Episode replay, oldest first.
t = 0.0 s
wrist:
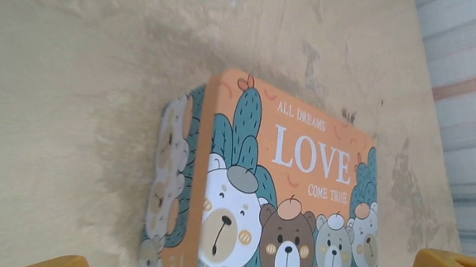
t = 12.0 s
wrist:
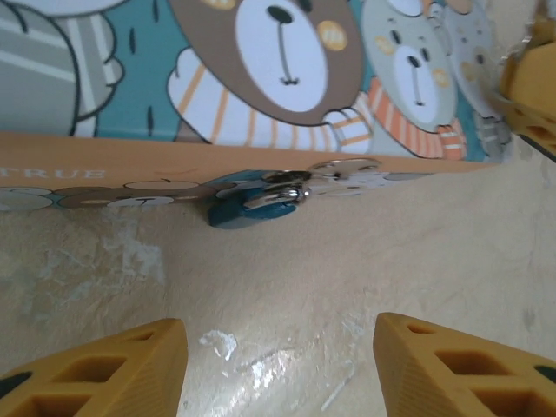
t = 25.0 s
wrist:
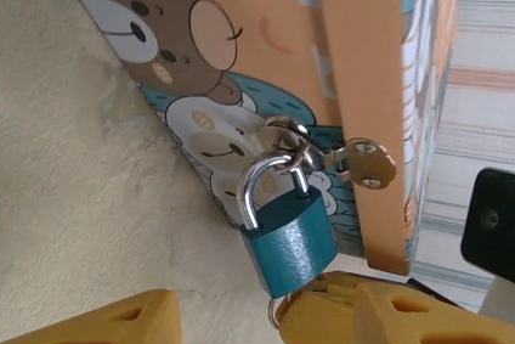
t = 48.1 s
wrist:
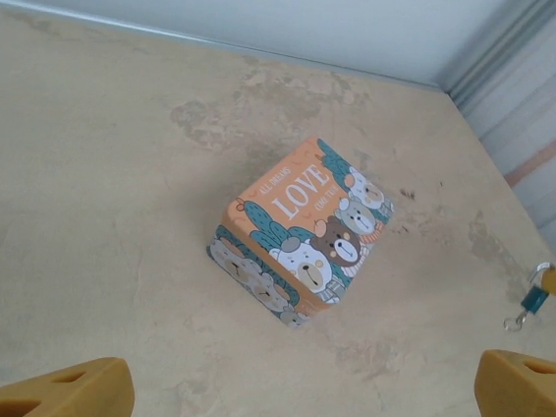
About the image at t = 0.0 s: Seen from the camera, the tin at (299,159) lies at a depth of twenty-one centimetres.
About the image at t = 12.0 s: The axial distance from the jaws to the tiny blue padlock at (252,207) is three centimetres.
